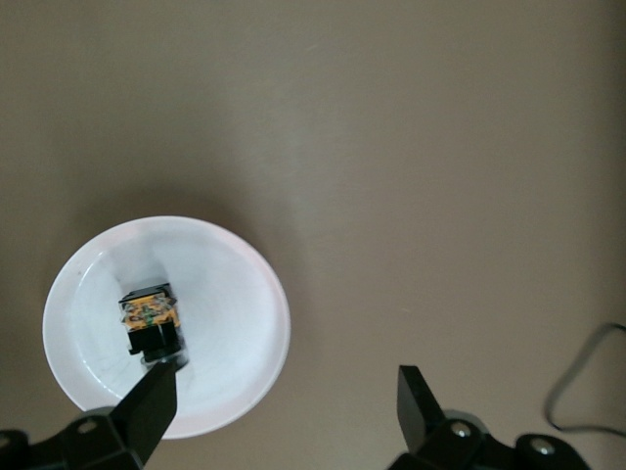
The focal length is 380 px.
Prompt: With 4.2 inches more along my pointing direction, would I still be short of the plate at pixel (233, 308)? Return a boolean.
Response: true

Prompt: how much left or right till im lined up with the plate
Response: 2.2 inches to the left

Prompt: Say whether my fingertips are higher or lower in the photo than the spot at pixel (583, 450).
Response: higher

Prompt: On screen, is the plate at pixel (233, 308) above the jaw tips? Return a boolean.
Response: true

